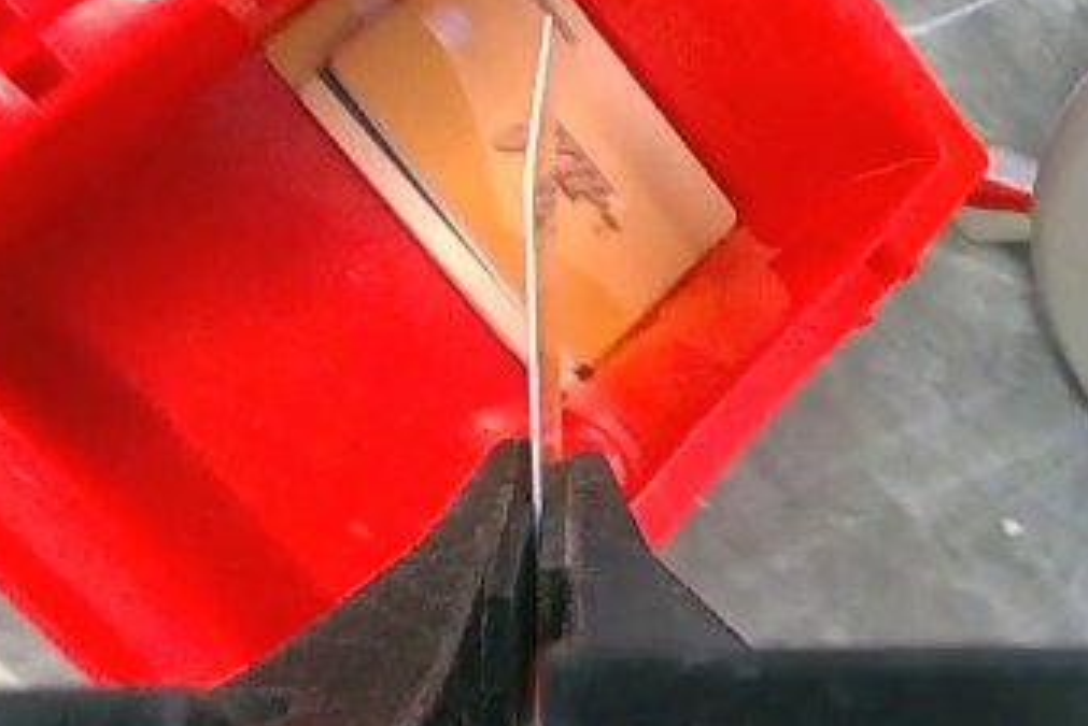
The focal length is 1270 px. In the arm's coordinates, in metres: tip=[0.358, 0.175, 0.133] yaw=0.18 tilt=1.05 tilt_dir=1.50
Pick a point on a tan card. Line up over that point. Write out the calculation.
Tan card: pixel (592, 166)
Spot straight below the gripper: (352, 459)
Gap right in the image ≈ 0.051 m
Gap up in the image ≈ 0.065 m
Image right, in the arm's axes = (cos(yaw), sin(yaw)) = (cos(0.18), sin(0.18)) = (0.984, 0.179)
Image up, in the arm's axes = (-sin(yaw), cos(yaw)) = (-0.179, 0.984)
Move = gap right × image right + gap up × image up = 0.051 × (0.984, 0.179) + 0.065 × (-0.179, 0.984) = (0.039, 0.073) m
New position = tip + move = (0.358, 0.175) + (0.039, 0.073) = (0.397, 0.248) m
Length of the move = √(0.039² + 0.073²) = 0.083 m
Lined up already (within 0.02 m)? 0.083 ≥ 0.02, so no
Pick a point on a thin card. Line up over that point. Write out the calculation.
Thin card: pixel (540, 262)
Spot straight below the gripper: (352, 459)
Gap right in the image ≈ 0.039 m
Gap up in the image ≈ 0.043 m
Image right, in the arm's axes = (cos(yaw), sin(yaw)) = (cos(0.18), sin(0.18)) = (0.984, 0.179)
Image up, in the arm's axes = (-sin(yaw), cos(yaw)) = (-0.179, 0.984)
Move = gap right × image right + gap up × image up = 0.039 × (0.984, 0.179) + 0.043 × (-0.179, 0.984) = (0.031, 0.049) m
New position = tip + move = (0.358, 0.175) + (0.031, 0.049) = (0.389, 0.224) m
Length of the move = √(0.031² + 0.049²) = 0.058 m
Lined up already (within 0.02 m)? 0.058 ≥ 0.02, so no
